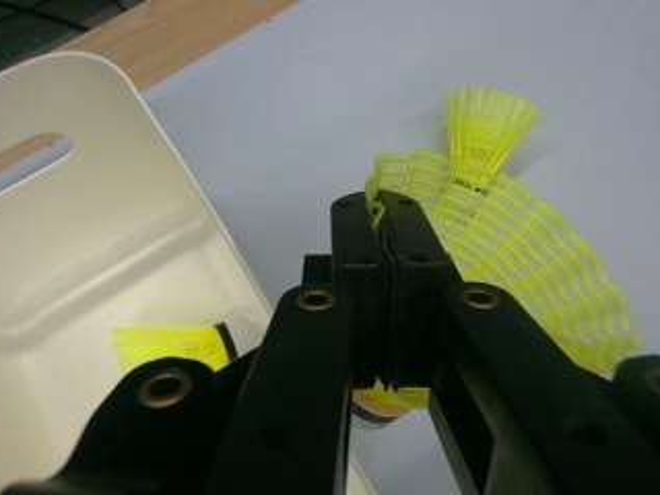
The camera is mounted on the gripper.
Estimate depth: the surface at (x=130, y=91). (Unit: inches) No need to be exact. 8
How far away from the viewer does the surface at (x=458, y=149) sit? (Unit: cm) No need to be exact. 30
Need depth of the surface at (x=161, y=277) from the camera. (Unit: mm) 315
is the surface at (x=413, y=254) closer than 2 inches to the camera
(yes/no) No.
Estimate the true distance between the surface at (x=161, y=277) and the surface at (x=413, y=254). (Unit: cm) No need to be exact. 26
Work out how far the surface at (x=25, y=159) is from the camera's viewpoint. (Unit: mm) 345
